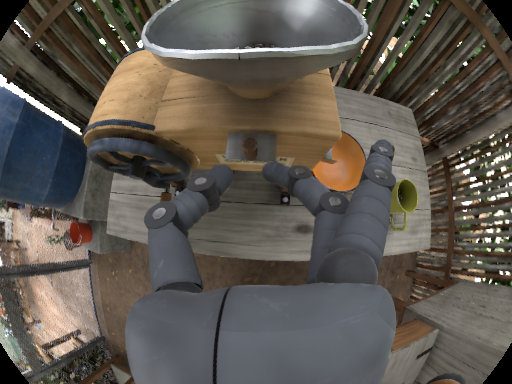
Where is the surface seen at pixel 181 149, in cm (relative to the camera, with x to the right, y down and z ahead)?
(-10.0, -5.7, 22.2)

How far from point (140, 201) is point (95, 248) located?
93.6 cm

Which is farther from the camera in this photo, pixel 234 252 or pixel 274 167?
pixel 234 252

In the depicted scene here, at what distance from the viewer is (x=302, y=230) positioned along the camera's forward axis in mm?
441

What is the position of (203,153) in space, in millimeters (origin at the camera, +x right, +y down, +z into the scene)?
(-74, -54, 240)

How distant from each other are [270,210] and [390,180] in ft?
1.29

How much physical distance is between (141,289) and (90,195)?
92.6 centimetres

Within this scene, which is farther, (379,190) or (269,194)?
(269,194)

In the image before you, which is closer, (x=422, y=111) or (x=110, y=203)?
(x=110, y=203)

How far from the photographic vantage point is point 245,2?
4.91 inches

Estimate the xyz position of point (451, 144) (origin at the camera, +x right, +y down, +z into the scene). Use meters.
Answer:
(1.343, -0.326, 0.661)

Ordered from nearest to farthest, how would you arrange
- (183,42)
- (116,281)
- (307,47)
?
1. (307,47)
2. (183,42)
3. (116,281)

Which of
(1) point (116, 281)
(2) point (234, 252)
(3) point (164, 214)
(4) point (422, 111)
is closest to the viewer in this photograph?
(3) point (164, 214)

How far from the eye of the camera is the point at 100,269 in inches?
46.48

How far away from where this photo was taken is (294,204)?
0.45 metres

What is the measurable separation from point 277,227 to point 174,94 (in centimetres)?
37.0

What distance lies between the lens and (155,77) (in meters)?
0.17

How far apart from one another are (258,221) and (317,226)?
0.37m

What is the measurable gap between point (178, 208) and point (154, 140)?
14.8 centimetres

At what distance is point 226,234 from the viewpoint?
44.5cm

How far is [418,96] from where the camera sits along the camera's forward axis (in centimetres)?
53.9

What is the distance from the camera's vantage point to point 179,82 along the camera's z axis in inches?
7.29

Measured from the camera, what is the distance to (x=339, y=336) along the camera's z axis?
0.02 metres
